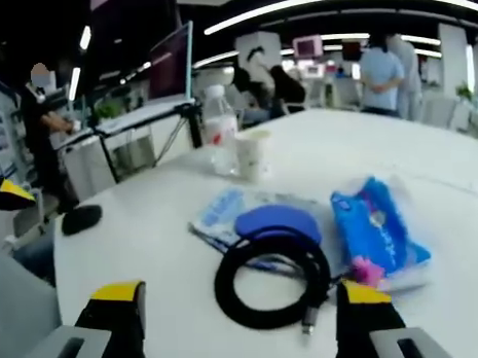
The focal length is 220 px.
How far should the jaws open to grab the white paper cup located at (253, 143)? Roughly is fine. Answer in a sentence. I'd say 6 centimeters.
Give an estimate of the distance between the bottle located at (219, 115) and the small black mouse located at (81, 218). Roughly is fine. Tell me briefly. About 33 centimeters.
